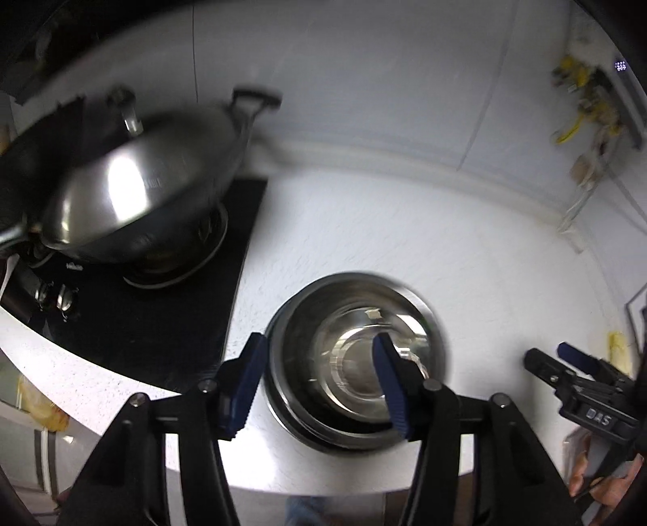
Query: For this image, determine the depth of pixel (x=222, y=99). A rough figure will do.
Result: Roughly 35 centimetres from the viewpoint.
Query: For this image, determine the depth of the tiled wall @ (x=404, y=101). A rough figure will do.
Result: Roughly 35 centimetres from the viewpoint.
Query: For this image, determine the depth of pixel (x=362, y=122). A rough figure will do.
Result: Roughly 39 centimetres from the viewpoint.
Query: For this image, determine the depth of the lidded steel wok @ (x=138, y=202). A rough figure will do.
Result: Roughly 15 centimetres from the viewpoint.
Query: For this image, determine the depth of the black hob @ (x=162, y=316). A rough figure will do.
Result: Roughly 24 centimetres from the viewpoint.
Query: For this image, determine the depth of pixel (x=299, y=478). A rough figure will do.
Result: Roughly 16 centimetres from the viewpoint.
